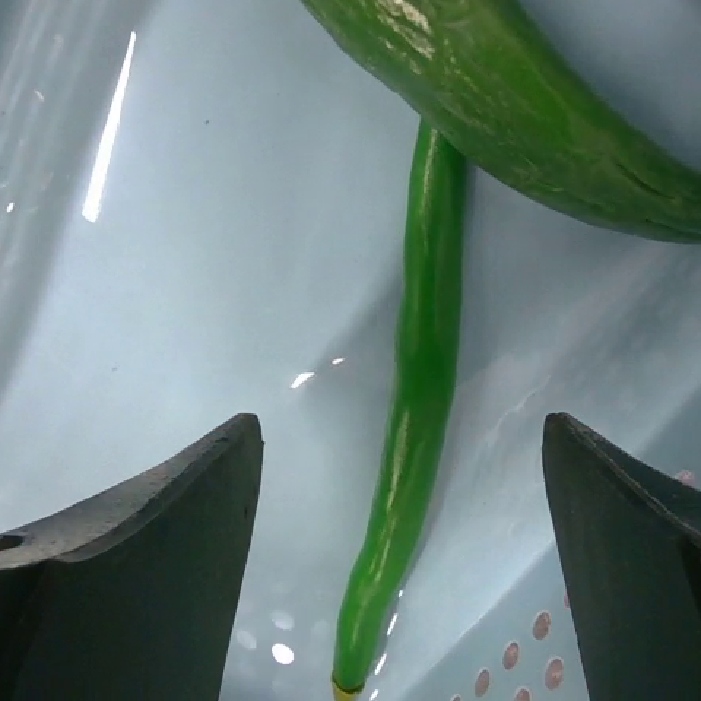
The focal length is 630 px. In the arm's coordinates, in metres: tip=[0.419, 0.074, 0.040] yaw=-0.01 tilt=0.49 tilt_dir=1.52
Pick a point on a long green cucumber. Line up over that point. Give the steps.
Long green cucumber: pixel (460, 54)
Going straight down, the gripper lands at: (401, 396)
Gap right in the image ≈ 0.011 m
Gap up in the image ≈ 0.079 m
Image right, in the arm's axes = (cos(yaw), sin(yaw)) = (cos(-0.01), sin(-0.01)) = (1.000, -0.010)
Image up, in the arm's axes = (-sin(yaw), cos(yaw)) = (0.010, 1.000)
Move = gap right × image right + gap up × image up = 0.011 × (1.000, -0.010) + 0.079 × (0.010, 1.000) = (0.012, 0.079) m
Target = tip + move = (0.419, 0.074) + (0.012, 0.079) = (0.431, 0.153) m
Distance to move = √(0.012² + 0.079²) = 0.080 m
Already lined up (within 0.02 m)? 0.080 ≥ 0.02, so no
